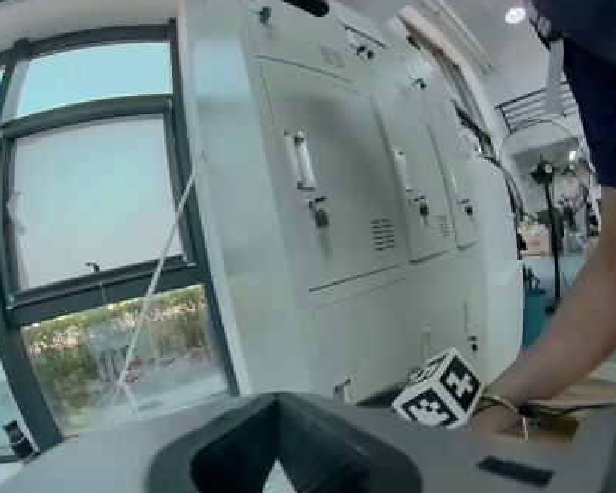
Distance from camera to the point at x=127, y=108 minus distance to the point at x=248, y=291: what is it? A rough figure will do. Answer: roughly 28 cm
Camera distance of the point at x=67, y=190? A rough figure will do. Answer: roughly 65 cm
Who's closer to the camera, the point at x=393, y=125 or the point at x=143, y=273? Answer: the point at x=393, y=125
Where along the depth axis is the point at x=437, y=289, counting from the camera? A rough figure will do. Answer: roughly 57 cm
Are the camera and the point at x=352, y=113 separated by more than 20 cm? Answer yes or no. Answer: yes
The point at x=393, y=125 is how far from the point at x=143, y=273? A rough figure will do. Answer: roughly 97 cm
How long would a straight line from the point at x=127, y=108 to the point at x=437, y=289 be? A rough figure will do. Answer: roughly 139 cm
